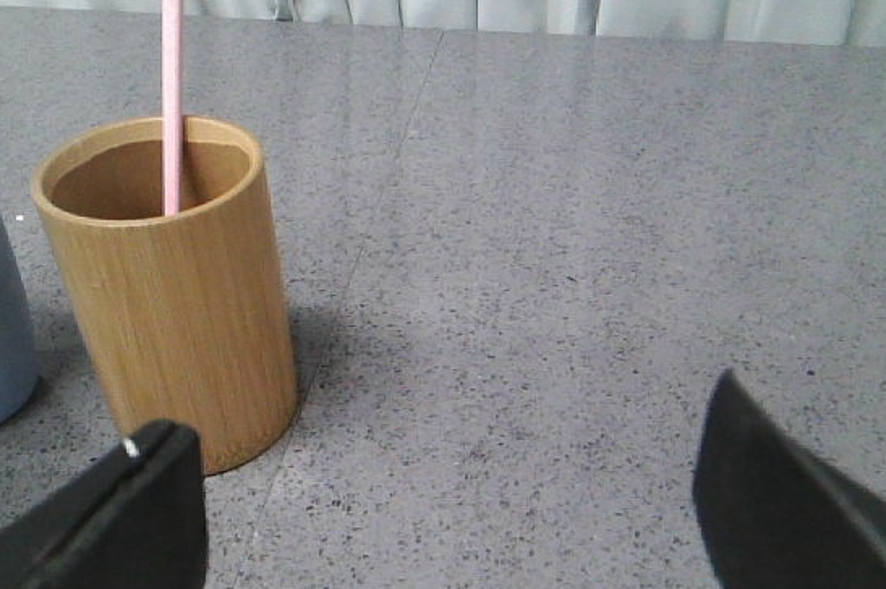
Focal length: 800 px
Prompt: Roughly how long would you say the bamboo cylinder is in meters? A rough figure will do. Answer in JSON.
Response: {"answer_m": 0.15}

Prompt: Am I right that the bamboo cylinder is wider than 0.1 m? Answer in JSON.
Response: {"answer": false}

